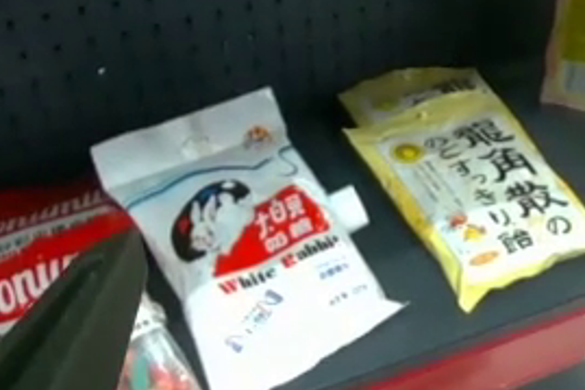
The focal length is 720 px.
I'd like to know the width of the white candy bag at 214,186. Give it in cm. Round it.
approximately 12 centimetres
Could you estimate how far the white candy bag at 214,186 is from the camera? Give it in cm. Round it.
approximately 50 centimetres
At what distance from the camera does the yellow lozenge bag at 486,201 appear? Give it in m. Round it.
approximately 0.52 metres
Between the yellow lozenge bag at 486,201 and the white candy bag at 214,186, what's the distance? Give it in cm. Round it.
approximately 19 centimetres
